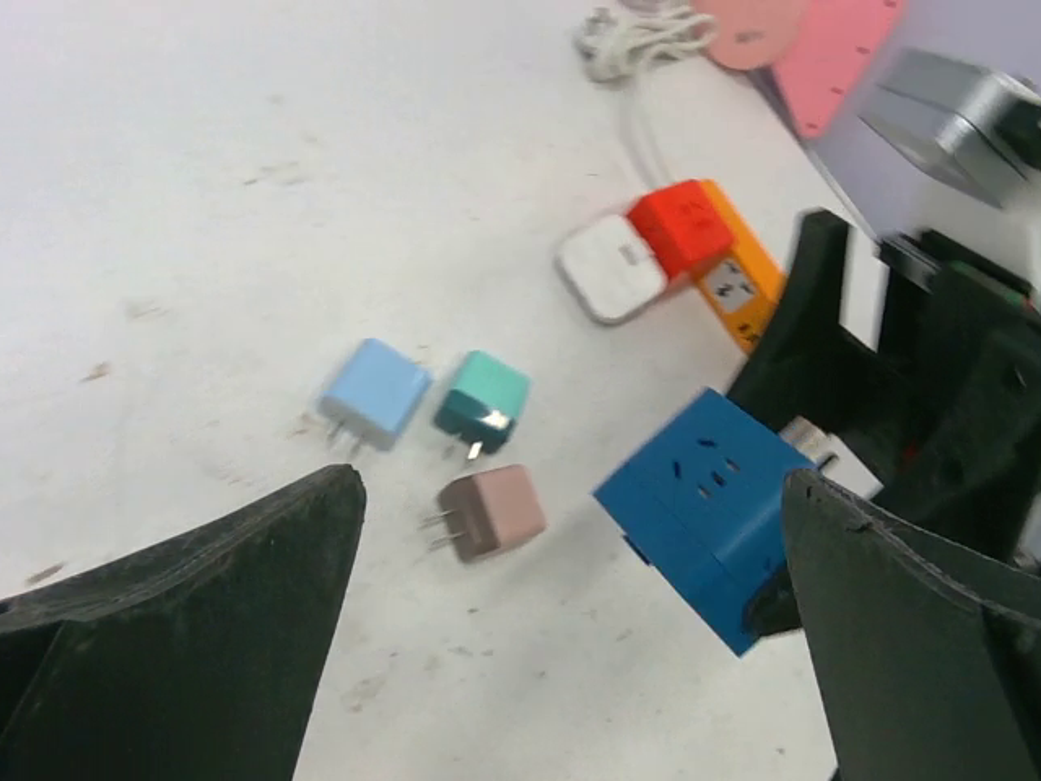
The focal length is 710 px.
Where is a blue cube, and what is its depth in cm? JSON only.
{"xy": [374, 394], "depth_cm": 35.9}
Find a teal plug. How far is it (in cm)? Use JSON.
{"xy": [483, 402], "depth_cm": 38.9}
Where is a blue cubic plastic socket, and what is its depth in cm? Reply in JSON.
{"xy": [690, 497], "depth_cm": 23.2}
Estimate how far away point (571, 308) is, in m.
0.48
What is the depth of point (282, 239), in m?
0.40
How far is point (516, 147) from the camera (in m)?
0.52
